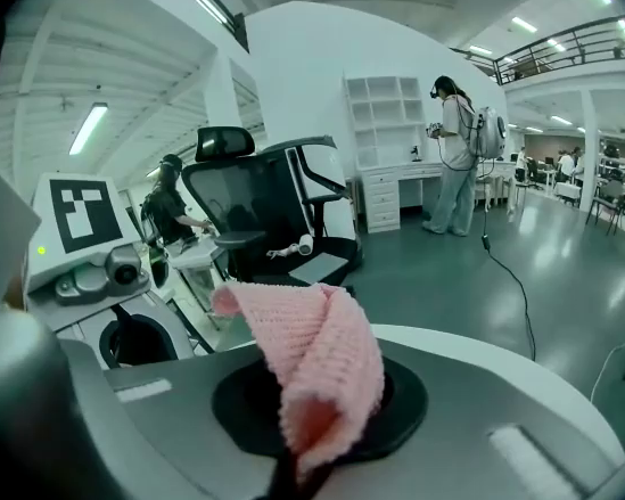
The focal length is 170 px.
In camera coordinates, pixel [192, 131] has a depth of 3.08 m.
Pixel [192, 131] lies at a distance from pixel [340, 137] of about 3.56 m.
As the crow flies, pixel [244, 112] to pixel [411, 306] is 4.60 m.
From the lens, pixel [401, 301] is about 1.06 m away.
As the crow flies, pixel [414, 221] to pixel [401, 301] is 1.44 m.
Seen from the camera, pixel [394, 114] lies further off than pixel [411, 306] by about 0.74 m.
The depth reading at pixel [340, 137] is 2.08 m.
